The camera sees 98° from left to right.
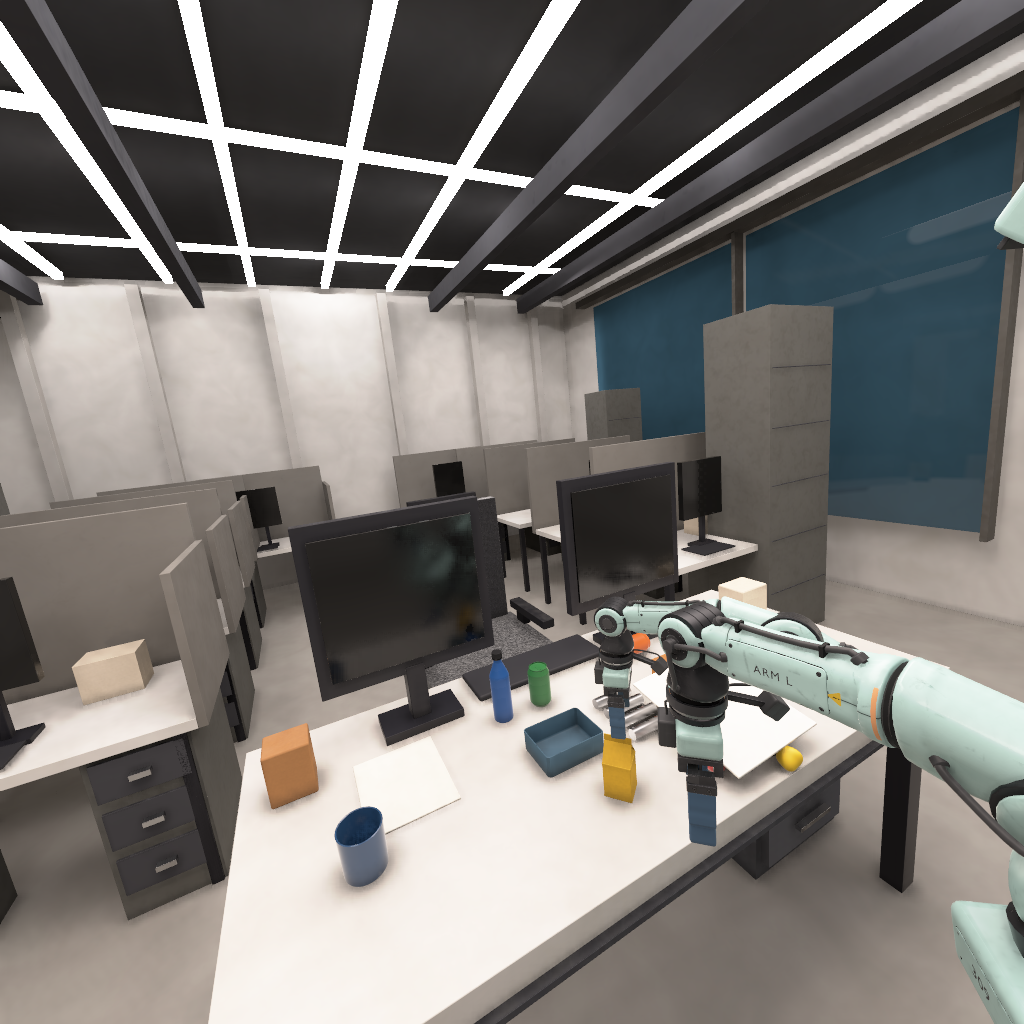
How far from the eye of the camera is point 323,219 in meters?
3.54

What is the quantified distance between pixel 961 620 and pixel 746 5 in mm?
3544

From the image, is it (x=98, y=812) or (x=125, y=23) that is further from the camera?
(x=125, y=23)

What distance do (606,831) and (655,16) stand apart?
3151 mm

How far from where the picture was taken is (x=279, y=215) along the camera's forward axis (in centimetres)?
340.7

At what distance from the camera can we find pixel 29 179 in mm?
2699

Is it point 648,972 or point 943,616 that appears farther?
point 943,616

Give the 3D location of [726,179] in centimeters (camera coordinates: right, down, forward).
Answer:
(147.8, -229.1, 306.7)

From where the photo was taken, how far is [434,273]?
4960mm

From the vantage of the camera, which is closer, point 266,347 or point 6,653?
point 6,653

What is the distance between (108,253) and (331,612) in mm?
4611

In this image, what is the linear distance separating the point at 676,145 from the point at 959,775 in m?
3.92

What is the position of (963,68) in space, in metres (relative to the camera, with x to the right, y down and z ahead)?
(2.612, -2.566, 2.576)

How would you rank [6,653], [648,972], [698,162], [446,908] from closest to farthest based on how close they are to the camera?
[446,908] → [648,972] → [6,653] → [698,162]

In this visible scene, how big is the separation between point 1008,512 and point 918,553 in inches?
21.56

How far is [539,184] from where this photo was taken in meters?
2.99

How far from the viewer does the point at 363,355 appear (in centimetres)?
529.8

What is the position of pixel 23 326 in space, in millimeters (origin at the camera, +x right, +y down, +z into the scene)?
(-4310, -1637, 3929)

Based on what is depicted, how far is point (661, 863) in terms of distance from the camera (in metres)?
0.80

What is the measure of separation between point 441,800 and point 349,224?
419.1 centimetres

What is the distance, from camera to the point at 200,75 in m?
2.00

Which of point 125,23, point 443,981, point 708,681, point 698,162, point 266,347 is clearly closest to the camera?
point 708,681

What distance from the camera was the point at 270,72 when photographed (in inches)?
83.46
